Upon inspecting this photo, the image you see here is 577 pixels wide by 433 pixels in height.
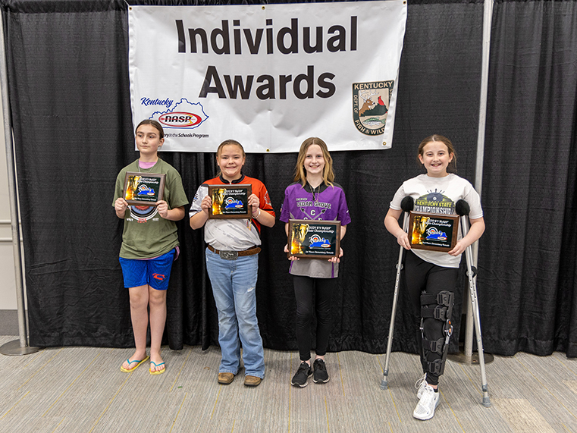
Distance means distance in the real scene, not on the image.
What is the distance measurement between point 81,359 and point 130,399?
767 mm

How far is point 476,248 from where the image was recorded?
277 cm

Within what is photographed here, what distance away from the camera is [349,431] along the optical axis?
2.17 meters

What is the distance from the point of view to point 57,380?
8.90 ft

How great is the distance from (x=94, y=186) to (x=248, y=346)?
1.68 meters

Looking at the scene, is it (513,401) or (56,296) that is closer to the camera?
(513,401)

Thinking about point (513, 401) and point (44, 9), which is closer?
point (513, 401)

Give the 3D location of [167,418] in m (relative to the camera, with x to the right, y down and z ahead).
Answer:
(-0.70, 1.17, 2.30)

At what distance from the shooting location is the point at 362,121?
2822mm

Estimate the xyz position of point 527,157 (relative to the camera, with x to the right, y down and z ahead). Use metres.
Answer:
(1.70, -0.42, 2.81)

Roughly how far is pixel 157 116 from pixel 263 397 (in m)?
2.07

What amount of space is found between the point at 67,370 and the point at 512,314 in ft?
10.7

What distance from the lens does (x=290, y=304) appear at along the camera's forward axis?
308 centimetres

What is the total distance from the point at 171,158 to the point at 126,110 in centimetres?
49

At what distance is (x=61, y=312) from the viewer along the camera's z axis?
125 inches

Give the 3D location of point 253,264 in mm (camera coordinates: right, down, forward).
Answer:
(-228, 313, 2605)

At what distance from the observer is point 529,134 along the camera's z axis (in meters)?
2.80

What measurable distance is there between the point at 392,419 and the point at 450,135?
75.6 inches

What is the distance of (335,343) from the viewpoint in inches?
121

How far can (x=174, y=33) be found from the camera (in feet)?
9.33

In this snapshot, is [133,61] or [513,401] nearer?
[513,401]
